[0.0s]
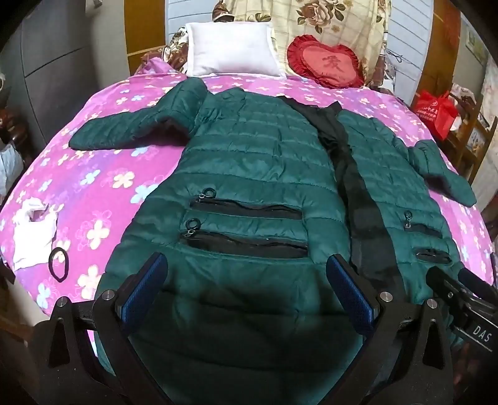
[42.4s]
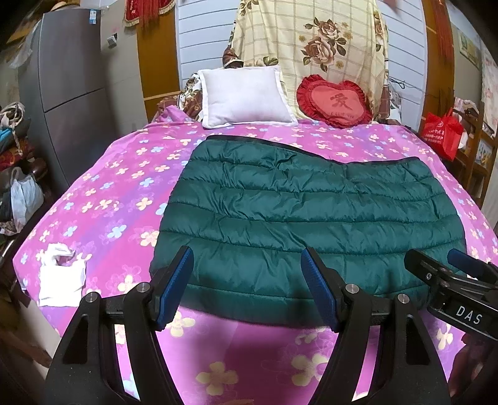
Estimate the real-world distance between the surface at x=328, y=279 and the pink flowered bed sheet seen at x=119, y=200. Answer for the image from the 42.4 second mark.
0.453 m

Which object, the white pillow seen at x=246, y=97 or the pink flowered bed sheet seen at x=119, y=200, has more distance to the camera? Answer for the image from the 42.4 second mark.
the white pillow

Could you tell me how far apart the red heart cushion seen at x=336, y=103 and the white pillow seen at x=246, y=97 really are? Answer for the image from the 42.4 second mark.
0.515 m

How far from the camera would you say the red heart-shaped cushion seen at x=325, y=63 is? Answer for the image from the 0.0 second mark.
0.753 m

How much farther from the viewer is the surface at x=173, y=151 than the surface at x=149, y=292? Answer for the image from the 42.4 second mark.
0.502 m

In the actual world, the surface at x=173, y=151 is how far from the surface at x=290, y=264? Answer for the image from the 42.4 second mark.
0.540 m

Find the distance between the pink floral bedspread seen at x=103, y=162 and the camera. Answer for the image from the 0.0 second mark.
0.274 m

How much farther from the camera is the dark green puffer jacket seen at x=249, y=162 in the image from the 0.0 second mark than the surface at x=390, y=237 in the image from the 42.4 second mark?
0.068 m

